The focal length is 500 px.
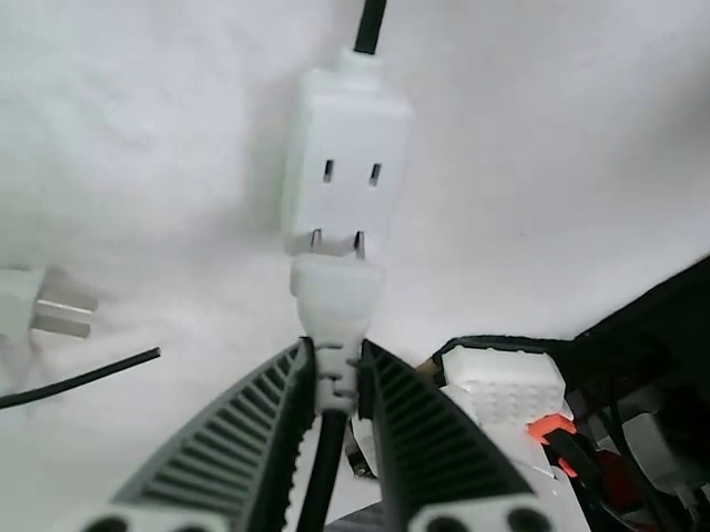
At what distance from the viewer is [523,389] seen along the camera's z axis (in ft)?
0.707

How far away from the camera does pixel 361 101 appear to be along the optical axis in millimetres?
115

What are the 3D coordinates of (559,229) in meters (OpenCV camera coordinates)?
(0.075, -0.011, 0.176)

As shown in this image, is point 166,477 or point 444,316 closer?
point 166,477

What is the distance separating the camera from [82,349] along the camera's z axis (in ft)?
0.629

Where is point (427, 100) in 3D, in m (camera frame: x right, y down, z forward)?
(0.022, -0.042, 0.133)

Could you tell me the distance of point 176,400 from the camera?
0.228 m

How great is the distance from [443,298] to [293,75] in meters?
0.106

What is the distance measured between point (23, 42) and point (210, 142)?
4.5 centimetres

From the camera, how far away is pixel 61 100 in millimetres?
121

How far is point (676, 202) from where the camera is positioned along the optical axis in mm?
174

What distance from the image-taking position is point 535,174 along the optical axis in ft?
0.514

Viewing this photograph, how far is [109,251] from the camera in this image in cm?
15.7

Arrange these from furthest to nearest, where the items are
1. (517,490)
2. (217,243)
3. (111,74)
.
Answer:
(217,243), (111,74), (517,490)

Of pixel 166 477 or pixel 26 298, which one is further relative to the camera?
pixel 26 298

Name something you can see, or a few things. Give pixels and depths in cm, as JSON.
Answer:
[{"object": "white outlet block", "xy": [346, 155], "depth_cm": 12.2}, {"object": "white two-prong plug", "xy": [335, 295], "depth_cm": 12.1}]

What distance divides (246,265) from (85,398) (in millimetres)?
110

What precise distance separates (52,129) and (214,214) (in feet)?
0.153
